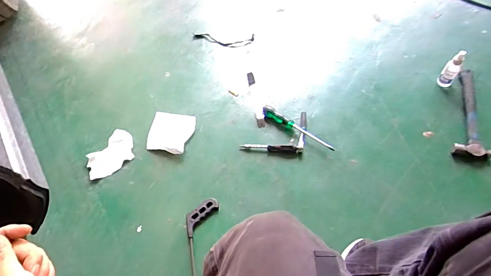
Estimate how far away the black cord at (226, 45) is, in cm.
125.2
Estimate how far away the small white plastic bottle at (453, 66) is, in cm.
102.1
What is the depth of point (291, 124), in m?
0.998
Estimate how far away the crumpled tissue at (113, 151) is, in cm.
101.4
